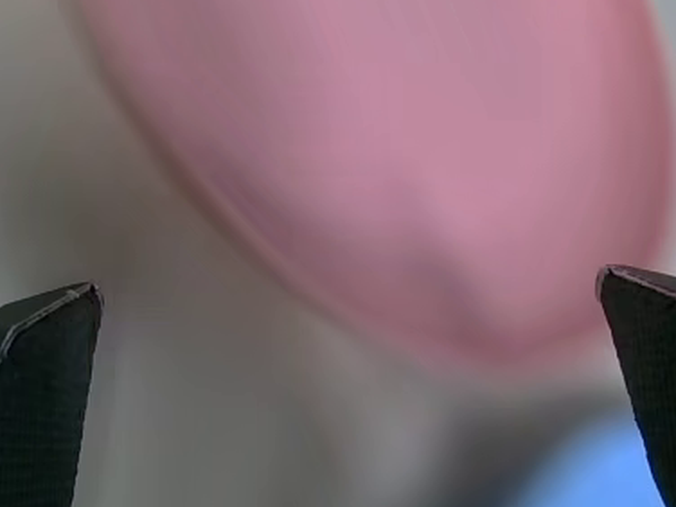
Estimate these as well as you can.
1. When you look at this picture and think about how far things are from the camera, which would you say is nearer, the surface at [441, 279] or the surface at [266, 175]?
the surface at [266, 175]
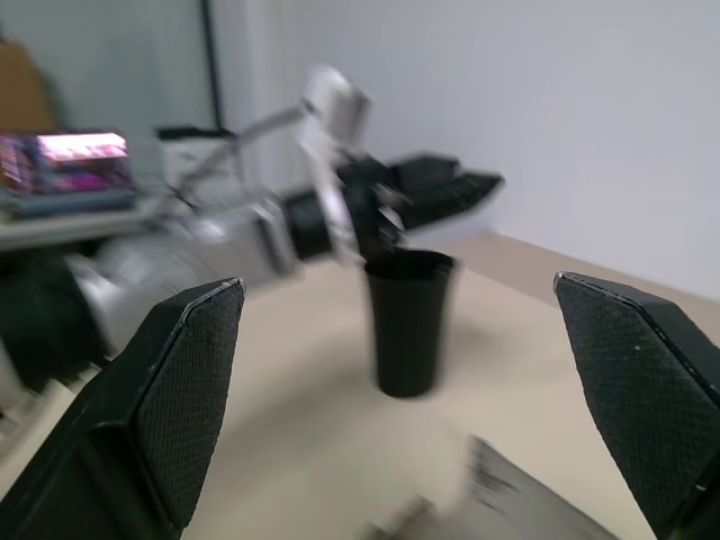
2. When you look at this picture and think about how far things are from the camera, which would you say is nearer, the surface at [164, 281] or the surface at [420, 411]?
the surface at [164, 281]
